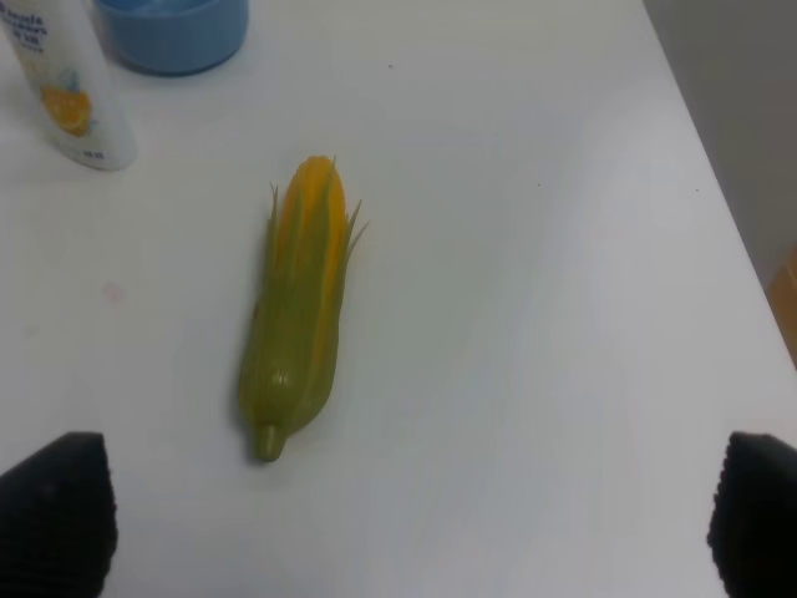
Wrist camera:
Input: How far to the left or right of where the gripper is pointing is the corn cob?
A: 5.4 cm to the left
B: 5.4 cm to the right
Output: A: 5.4 cm to the left
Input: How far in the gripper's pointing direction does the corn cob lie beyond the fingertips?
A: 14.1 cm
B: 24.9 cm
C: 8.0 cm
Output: B: 24.9 cm
